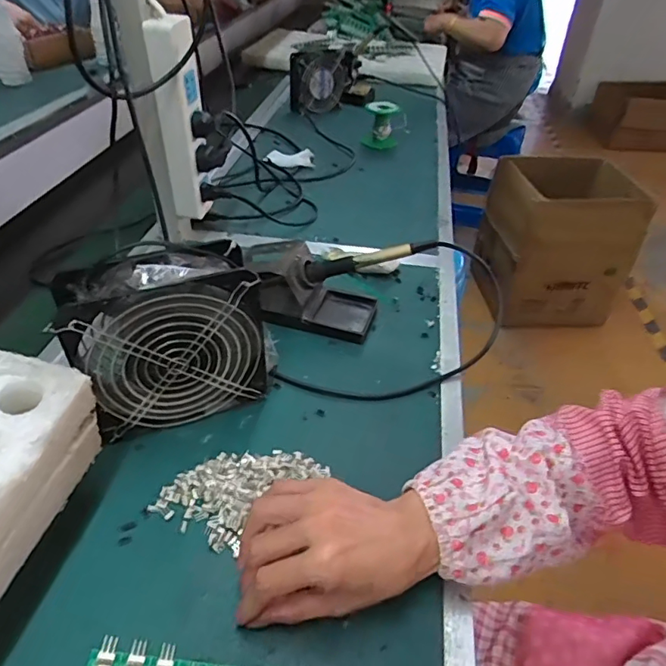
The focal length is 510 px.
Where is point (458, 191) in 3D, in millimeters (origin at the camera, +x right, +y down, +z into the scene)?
(590, -664, 2393)

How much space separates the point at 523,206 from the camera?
164.9cm

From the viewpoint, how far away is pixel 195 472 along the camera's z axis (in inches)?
16.30

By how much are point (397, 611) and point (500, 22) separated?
6.128 ft

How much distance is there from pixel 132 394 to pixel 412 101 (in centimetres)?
114.1

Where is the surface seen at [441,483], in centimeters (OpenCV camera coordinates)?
(7.8, 10.8, 36.6)

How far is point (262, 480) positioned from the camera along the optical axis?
1.350 ft

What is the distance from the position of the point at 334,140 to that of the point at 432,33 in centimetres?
107.6

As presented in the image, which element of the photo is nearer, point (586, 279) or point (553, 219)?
point (553, 219)

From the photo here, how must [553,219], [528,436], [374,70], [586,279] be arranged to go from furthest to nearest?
[586,279] > [553,219] > [374,70] > [528,436]

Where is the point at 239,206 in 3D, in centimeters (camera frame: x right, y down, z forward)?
(-13.7, -18.4, 74.4)

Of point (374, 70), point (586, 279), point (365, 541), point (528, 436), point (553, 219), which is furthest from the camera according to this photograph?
point (586, 279)

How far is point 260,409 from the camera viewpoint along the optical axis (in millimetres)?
474

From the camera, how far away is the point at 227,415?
0.470 meters

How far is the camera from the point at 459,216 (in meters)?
2.162

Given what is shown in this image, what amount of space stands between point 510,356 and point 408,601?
5.392 ft

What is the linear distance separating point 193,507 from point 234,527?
0.038m

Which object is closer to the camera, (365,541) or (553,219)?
(365,541)

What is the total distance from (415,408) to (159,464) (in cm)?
23.8

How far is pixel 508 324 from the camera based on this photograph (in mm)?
1815

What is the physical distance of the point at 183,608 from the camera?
34.4cm

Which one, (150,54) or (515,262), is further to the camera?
(515,262)

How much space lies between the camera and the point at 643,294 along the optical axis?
80.90 inches
